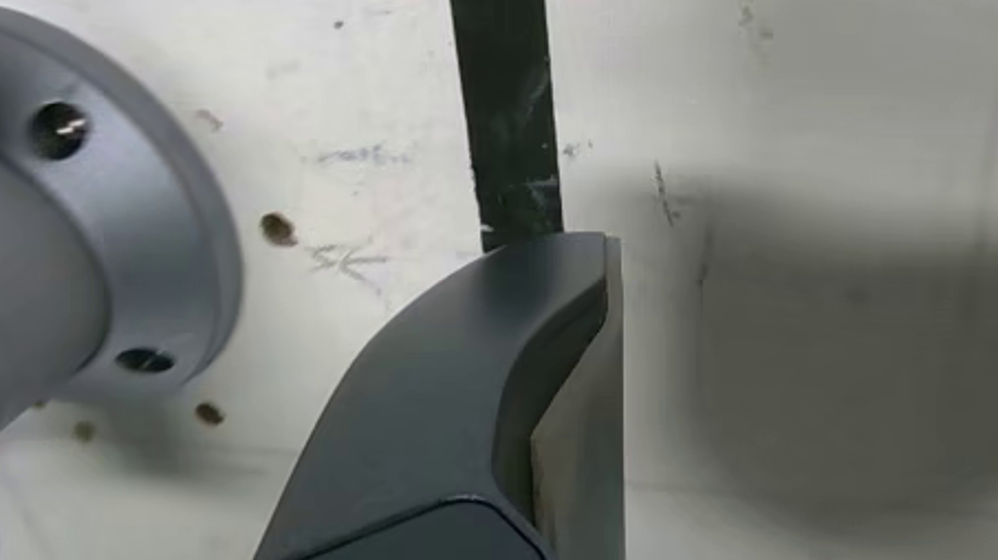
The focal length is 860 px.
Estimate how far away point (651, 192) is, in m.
0.18
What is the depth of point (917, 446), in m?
0.21
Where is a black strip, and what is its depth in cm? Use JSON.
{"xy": [499, 54], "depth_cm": 17.2}
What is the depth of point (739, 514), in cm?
22.8
